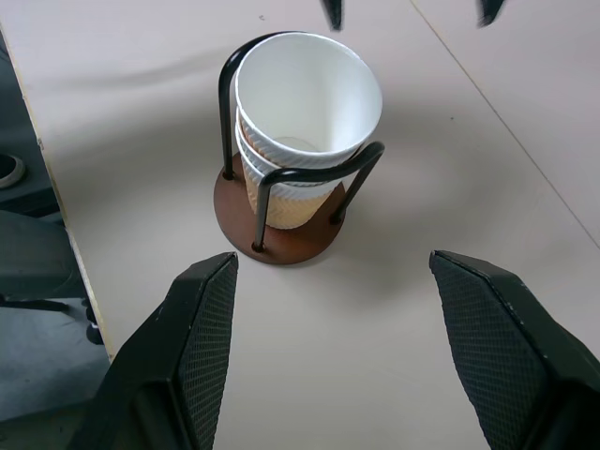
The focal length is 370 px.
Q: Is the spot at pixel (338, 435) nearer the camera than the spot at pixel (253, 42) is?
A: No.
Q: the depth at the spot at pixel (201, 290)? Give it in inches.
A: 3.0 inches.
Q: In this picture, how far from the camera is the spot at pixel (546, 420)? Give it in inches.
A: 2.4 inches.
Q: Along the viewing direction, how far away is the spot at pixel (533, 304)? Give it in inches.
A: 2.8 inches.
